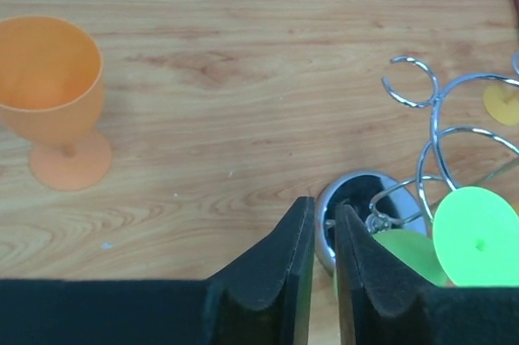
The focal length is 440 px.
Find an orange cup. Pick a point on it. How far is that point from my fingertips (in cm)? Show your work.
Where the fingertips would meet: at (323, 209), depth ≈ 14.9 cm
Orange cup: at (31, 57), depth ≈ 34.4 cm
Ahead = object depth − fingertip depth = 34.4 − 14.9 = 19.5 cm
Right of the fingertips ≈ -23.2 cm
Down from the fingertips ≈ -9.7 cm
Distance = √(ahead² + right² + down²) = √(19.5² + (-23.2)² + (-9.7)²) = 31.8 cm
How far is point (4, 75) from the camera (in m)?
0.33
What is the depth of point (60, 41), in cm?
33.9
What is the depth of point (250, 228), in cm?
47.7
